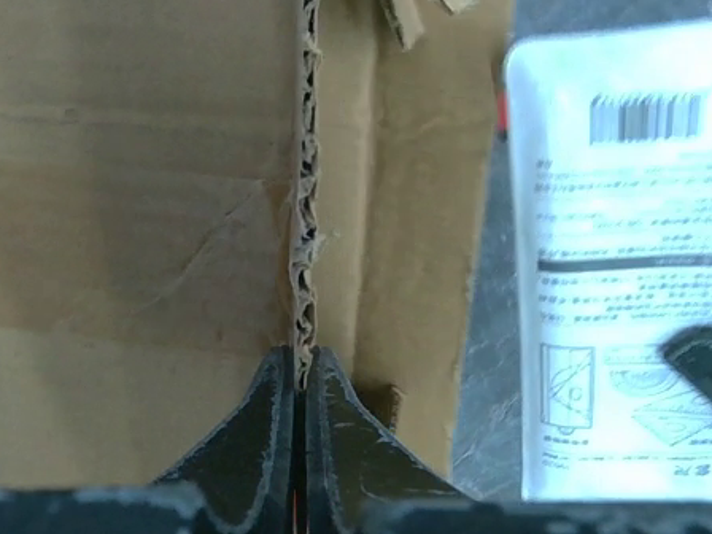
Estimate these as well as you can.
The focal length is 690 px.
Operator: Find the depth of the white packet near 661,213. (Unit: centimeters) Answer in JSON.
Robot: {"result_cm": 18.9}
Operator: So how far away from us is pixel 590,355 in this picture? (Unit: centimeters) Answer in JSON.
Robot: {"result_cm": 21.2}
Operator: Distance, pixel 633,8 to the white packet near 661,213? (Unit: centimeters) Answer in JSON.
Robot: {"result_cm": 36.1}
